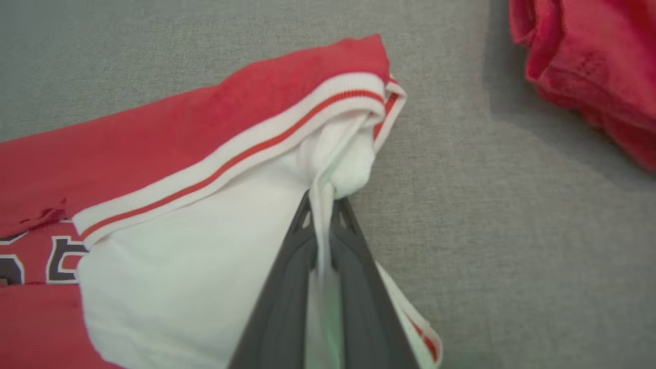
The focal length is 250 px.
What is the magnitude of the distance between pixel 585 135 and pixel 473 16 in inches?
3.98

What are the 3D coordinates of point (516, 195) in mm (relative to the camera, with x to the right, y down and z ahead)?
(99, 7, 128)

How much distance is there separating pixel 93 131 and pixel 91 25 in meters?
0.114

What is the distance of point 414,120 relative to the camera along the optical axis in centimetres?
14.2

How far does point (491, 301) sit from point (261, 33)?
209 millimetres

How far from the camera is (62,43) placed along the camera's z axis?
19.2cm

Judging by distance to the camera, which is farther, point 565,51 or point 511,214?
point 511,214

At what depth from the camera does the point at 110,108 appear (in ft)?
0.529

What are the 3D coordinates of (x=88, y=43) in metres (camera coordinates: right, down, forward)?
(-0.186, -0.109, 0.188)

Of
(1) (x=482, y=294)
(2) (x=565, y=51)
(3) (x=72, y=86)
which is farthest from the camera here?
(3) (x=72, y=86)

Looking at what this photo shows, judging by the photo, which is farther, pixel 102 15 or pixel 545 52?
pixel 102 15

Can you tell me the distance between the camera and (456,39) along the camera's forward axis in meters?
0.158

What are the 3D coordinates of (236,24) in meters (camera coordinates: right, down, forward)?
(-0.064, -0.112, 0.177)

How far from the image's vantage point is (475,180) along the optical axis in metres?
0.131

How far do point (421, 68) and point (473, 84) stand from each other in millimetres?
32

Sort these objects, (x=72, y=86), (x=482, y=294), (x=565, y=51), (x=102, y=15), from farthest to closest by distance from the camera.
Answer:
(x=102, y=15) → (x=72, y=86) → (x=482, y=294) → (x=565, y=51)

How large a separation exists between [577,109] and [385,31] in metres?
0.118

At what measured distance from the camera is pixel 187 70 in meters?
0.166

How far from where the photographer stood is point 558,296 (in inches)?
4.54

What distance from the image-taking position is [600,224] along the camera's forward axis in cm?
12.2

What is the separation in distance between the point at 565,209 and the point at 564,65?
0.236ft

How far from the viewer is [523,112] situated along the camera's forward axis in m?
0.140

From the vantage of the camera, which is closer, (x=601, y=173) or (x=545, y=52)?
(x=545, y=52)
